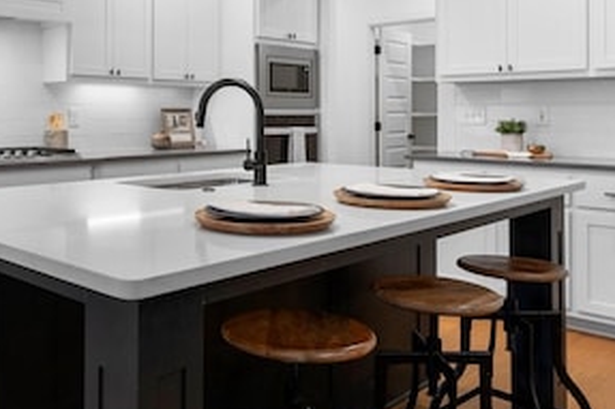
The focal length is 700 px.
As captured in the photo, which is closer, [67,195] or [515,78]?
[67,195]

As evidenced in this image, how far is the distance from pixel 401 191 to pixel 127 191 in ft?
2.81

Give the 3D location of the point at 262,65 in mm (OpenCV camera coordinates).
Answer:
(-330, -1006, 4971)

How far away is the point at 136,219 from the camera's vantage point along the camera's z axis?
1.67m

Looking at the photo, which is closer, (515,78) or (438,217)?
(438,217)

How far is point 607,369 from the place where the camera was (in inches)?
143

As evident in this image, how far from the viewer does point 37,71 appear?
14.0 feet

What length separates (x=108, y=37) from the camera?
170 inches

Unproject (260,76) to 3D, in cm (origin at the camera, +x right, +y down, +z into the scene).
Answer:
(-34, -92, 495)

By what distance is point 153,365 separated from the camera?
3.91ft

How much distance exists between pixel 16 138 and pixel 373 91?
2.96m

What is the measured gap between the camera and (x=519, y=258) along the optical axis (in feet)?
8.75

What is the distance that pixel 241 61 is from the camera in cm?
501

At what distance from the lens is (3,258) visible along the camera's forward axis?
133cm

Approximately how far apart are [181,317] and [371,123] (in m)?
4.83

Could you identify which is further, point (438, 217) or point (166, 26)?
point (166, 26)

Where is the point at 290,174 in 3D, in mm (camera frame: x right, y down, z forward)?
(-81, -128, 2894)

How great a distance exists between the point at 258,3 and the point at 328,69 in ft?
2.95

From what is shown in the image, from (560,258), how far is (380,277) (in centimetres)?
69

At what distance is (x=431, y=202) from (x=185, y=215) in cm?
68

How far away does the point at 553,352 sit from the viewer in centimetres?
265
